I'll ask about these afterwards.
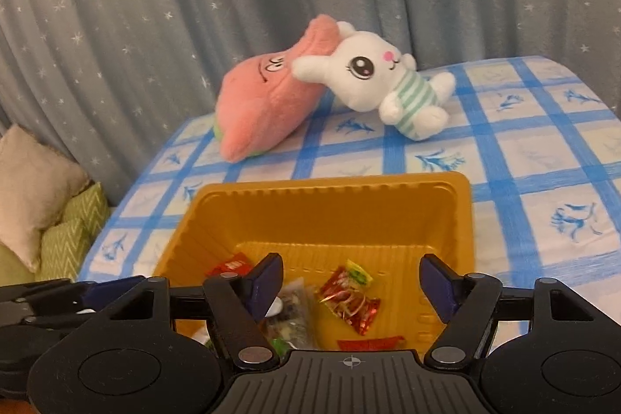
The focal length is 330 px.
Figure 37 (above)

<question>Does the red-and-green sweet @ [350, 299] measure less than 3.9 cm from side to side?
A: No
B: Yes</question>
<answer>A</answer>
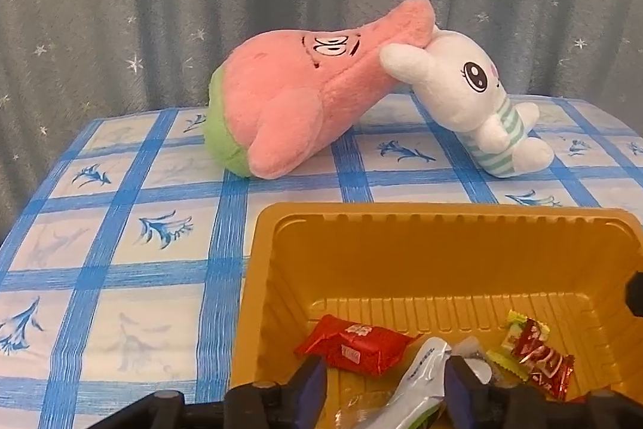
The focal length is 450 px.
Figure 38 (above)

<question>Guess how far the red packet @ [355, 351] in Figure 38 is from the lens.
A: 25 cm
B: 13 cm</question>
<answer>A</answer>
